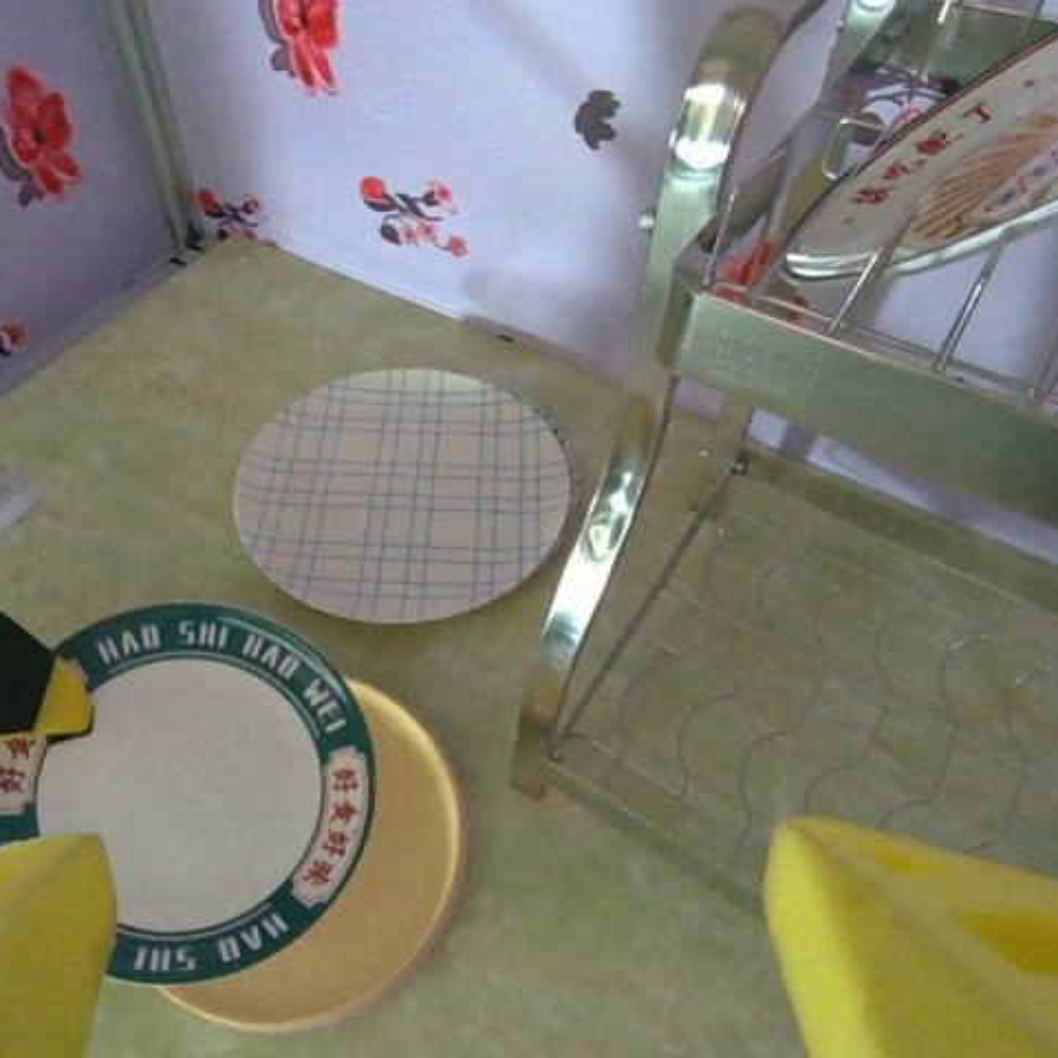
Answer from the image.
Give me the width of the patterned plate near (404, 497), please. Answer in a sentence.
The patterned plate near (404, 497) is roughly 10.0 inches across.
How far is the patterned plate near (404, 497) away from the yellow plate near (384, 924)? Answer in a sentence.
From the patterned plate near (404, 497) to the yellow plate near (384, 924) it is 12.0 inches.
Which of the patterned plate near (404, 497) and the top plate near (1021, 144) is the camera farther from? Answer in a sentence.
In this photo, of the patterned plate near (404, 497) and the top plate near (1021, 144), the more distant one is the patterned plate.
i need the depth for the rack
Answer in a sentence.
Relative to the camera, the rack sits at a depth of 22.5 inches.
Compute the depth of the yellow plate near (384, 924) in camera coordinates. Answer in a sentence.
The depth at the yellow plate near (384, 924) is 18.7 inches.
